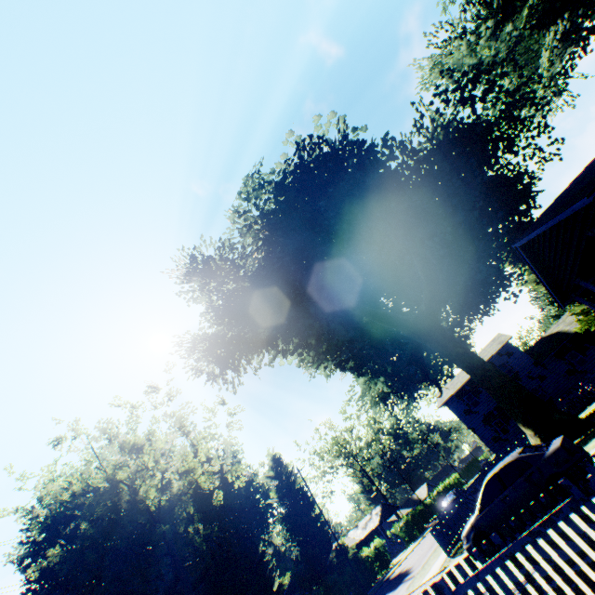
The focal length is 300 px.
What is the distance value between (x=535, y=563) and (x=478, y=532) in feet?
22.4

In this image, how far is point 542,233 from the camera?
1162 centimetres

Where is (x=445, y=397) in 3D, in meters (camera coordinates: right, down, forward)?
(17.59, 11.85, 35.28)

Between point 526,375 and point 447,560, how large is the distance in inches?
988

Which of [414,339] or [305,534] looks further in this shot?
[305,534]

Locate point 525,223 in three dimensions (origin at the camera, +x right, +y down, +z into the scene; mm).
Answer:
(16075, -5206, 20953)

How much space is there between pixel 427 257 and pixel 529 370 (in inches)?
891

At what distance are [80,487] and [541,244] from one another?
32822 millimetres

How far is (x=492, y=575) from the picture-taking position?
447cm

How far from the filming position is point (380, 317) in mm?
20359

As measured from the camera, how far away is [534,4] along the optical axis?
24.3 meters

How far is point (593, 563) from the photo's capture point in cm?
392

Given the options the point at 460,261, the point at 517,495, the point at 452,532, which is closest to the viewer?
the point at 517,495

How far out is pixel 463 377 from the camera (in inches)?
1395

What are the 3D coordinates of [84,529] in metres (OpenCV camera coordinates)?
(-19.57, 21.27, 27.28)

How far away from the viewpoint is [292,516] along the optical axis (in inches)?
1430

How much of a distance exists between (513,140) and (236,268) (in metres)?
18.0

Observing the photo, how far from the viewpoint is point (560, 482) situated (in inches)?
167

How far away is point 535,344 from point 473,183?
88.6 feet

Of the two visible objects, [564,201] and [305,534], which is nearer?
[564,201]

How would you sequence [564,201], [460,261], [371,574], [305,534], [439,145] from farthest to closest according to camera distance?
[305,534] → [371,574] → [460,261] → [439,145] → [564,201]

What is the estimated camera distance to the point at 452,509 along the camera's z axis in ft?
59.9
